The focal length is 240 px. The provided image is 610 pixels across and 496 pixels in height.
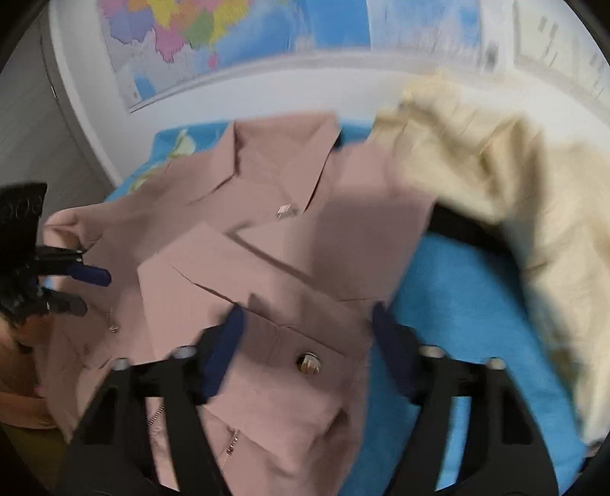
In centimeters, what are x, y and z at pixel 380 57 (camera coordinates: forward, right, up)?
(21.1, 9.4, 23.3)

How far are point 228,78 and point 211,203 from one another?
0.812 ft

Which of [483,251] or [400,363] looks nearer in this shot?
[400,363]

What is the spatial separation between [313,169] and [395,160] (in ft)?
0.355

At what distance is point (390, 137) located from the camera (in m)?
0.201

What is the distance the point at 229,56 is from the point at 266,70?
0.085 meters

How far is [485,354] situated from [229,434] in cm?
21.2

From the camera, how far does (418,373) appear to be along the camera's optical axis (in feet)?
0.213

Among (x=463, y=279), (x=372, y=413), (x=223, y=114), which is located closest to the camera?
(x=372, y=413)

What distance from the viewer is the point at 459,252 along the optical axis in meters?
0.202

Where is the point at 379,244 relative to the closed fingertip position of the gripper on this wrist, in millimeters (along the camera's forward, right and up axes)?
(34, 52, 38)

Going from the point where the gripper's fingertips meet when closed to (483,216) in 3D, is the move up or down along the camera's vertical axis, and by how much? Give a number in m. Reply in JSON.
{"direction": "up", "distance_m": 0.061}

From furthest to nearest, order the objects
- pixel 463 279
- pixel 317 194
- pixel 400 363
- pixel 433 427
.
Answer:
pixel 317 194 > pixel 463 279 > pixel 400 363 > pixel 433 427

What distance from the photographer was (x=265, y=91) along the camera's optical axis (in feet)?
1.081

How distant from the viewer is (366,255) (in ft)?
0.534

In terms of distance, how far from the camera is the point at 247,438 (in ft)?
0.404

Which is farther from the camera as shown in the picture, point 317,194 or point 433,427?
point 317,194

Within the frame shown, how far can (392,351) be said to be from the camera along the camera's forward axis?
0.081m

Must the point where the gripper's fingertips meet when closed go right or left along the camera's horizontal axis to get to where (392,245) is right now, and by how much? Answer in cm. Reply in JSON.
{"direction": "right", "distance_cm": 6.1}

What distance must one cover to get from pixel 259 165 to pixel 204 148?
9.82 inches

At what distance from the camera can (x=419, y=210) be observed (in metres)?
0.164

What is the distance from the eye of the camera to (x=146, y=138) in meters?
0.645

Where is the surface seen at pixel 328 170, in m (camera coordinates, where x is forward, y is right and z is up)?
(0.264, 0.028, 0.089)

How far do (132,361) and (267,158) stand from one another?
0.319m

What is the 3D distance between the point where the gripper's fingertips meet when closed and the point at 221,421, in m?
0.115

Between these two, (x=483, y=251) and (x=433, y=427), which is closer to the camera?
(x=433, y=427)

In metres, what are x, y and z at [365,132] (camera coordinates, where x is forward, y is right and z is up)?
(0.302, 0.086, 0.163)
